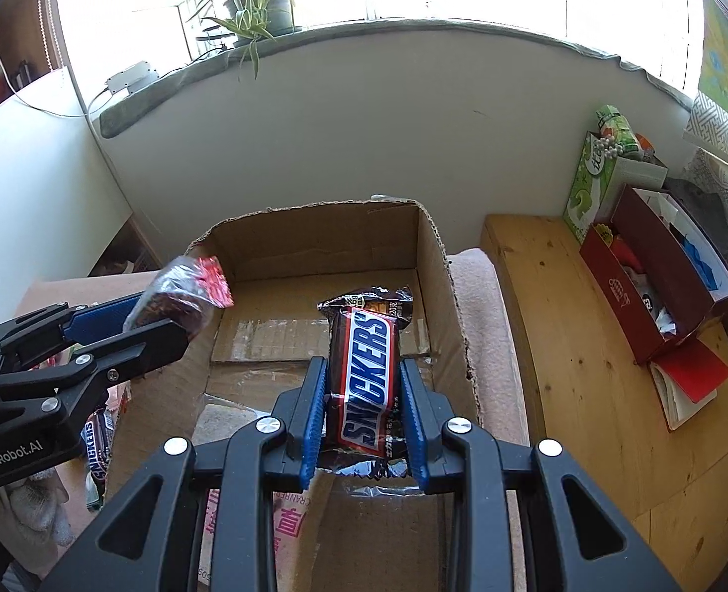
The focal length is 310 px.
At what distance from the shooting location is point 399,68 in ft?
1.420

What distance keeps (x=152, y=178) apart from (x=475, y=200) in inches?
31.38

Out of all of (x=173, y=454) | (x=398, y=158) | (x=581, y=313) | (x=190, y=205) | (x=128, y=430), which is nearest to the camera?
(x=173, y=454)

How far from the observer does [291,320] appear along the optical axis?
220 millimetres

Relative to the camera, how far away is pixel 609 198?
46.1 centimetres

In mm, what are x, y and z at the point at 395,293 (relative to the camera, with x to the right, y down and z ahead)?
(14, -1, 137)

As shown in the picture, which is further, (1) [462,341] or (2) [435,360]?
(2) [435,360]

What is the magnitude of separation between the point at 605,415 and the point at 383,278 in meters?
0.441

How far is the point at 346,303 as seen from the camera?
0.129m

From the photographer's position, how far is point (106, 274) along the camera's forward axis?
0.709 meters

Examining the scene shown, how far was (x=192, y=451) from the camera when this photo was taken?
65 millimetres

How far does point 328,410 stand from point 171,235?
0.870m

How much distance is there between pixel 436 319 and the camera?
0.569 feet

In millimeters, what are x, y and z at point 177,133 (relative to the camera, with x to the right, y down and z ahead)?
(-411, -356, 513)

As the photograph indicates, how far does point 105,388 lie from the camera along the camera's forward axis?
3.05 inches

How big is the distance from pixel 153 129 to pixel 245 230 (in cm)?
58.2

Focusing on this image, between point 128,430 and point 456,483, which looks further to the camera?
point 128,430

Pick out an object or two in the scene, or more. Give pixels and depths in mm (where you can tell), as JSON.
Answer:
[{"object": "box floor", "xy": [291, 297], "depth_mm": 233}, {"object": "wooden bench", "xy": [582, 349], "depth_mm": 431}, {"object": "red box", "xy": [656, 294]}]
